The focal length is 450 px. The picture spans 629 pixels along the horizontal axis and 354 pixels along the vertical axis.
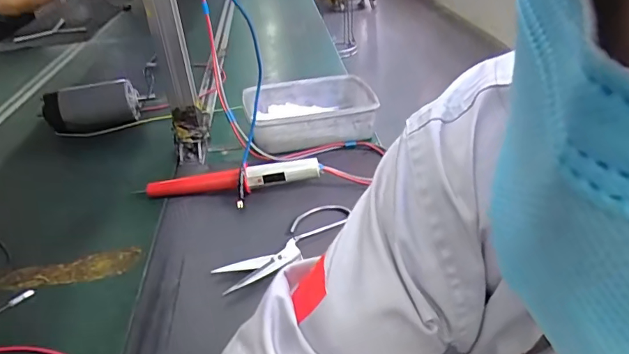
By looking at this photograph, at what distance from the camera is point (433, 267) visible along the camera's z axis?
21.2cm

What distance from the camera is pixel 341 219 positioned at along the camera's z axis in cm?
59.6

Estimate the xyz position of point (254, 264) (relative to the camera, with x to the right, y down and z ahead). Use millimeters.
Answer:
(-70, 103, 533)

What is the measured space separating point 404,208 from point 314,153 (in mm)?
539

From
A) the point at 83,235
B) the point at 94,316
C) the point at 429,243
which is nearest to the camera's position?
the point at 429,243

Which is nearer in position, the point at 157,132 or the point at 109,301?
the point at 109,301

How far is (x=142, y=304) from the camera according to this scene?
1.609ft

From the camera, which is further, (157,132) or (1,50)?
(1,50)

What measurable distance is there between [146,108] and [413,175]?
0.809m

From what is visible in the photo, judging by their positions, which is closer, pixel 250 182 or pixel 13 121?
pixel 250 182

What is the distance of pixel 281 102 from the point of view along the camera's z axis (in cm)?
85.3

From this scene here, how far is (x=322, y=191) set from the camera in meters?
0.653

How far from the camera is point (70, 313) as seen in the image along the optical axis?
498mm

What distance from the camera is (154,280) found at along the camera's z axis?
0.527 meters

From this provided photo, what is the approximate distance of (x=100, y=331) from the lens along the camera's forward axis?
47.4 cm

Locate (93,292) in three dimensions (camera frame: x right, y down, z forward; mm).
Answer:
(-255, 133, 523)

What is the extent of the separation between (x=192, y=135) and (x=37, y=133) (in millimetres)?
349

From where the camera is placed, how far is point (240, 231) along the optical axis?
1.987 ft

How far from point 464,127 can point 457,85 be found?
0.092ft

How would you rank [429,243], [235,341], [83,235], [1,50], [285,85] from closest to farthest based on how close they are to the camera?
[429,243]
[235,341]
[83,235]
[285,85]
[1,50]

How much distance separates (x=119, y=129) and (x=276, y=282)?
28.43 inches

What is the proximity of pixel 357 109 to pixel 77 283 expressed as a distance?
0.466 meters

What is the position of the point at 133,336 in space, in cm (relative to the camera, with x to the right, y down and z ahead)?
(-18.2, 16.0, 45.6)
